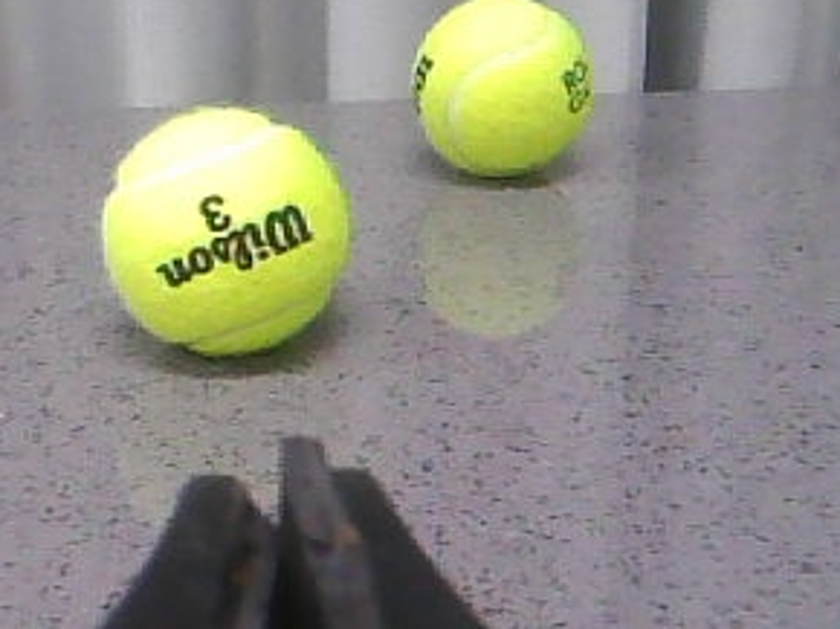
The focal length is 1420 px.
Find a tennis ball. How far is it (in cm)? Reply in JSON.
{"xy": [227, 221], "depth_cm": 36.4}
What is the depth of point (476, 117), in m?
0.52
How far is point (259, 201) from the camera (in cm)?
36.7
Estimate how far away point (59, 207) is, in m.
0.53
